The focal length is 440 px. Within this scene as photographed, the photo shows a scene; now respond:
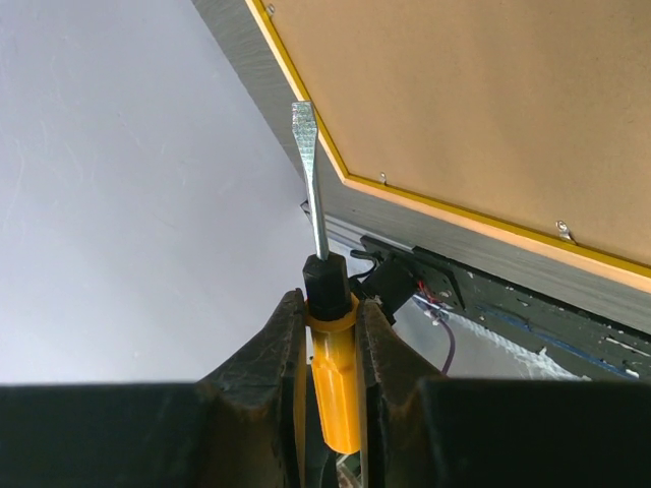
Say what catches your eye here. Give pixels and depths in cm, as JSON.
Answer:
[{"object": "screwdriver", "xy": [330, 386], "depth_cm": 14.9}]

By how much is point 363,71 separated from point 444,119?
0.090 metres

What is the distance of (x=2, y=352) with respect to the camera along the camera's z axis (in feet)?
2.260

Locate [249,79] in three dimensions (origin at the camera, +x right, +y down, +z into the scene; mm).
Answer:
(-108, -236, 639)

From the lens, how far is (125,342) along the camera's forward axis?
0.775 metres

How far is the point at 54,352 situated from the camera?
72.4cm

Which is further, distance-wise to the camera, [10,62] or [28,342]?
[28,342]

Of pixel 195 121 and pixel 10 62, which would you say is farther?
pixel 195 121

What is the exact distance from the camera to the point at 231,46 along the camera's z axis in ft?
1.998

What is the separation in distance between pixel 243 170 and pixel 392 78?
48.7 cm

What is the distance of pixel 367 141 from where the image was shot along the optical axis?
460mm

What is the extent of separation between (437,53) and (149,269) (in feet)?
2.054

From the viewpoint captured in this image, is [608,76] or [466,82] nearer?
[608,76]

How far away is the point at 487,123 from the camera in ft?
0.990

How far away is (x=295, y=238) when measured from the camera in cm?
88.6

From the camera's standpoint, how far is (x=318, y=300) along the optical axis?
129 mm

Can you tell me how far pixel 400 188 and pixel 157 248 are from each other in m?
0.474

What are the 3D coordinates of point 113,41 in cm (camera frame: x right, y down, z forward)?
(-31.0, -29.7, 65.7)
